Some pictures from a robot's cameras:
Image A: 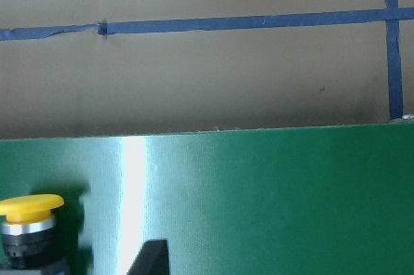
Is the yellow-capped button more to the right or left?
Left.
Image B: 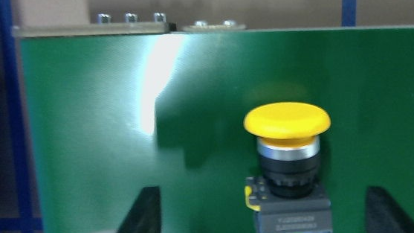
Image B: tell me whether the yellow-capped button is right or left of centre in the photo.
Right.
